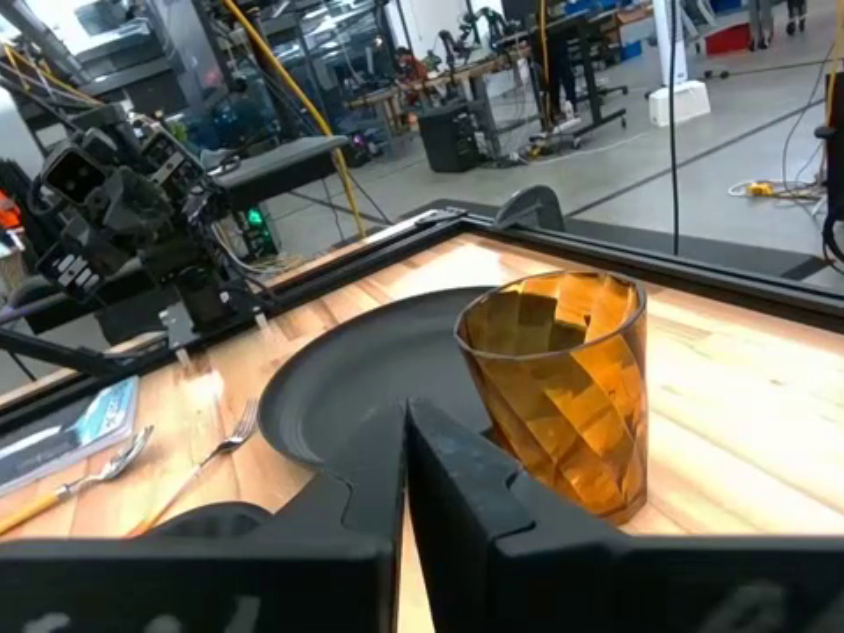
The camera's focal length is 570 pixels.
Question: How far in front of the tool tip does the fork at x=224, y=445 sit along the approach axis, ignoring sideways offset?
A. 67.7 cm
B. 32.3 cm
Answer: B. 32.3 cm

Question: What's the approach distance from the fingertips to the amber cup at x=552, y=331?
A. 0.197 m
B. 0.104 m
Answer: A. 0.197 m

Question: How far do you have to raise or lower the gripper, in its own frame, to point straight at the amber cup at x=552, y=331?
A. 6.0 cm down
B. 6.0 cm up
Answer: A. 6.0 cm down

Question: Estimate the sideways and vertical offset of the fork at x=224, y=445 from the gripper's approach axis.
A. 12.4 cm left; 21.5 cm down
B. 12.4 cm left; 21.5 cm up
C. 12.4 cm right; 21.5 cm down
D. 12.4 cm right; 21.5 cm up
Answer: A. 12.4 cm left; 21.5 cm down

